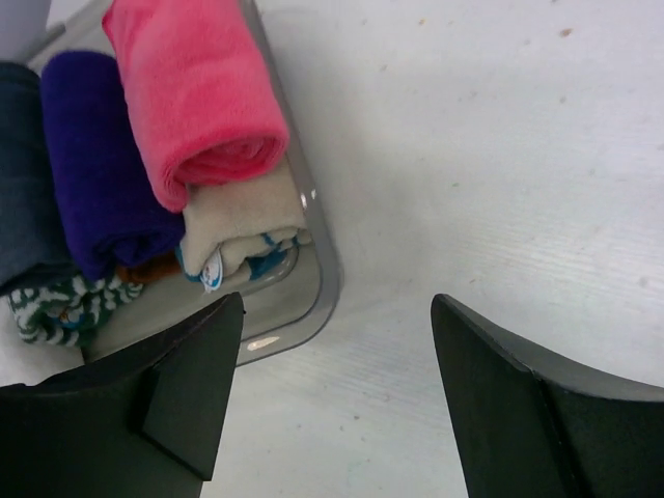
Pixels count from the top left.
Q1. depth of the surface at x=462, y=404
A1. 11.6 cm

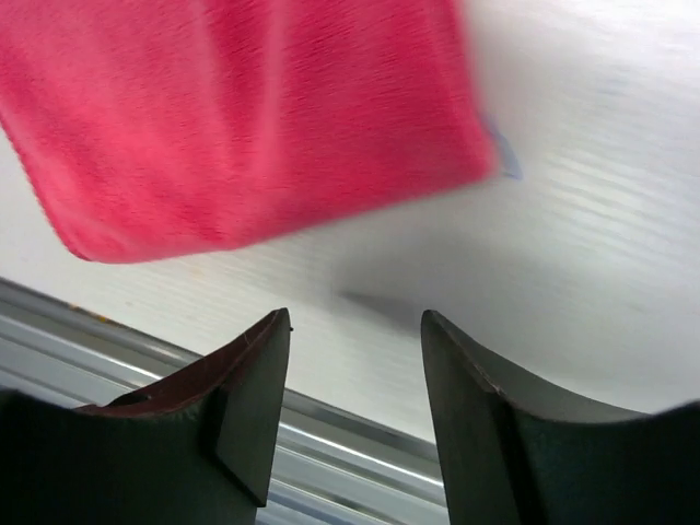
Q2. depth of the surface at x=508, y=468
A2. 6.5 cm

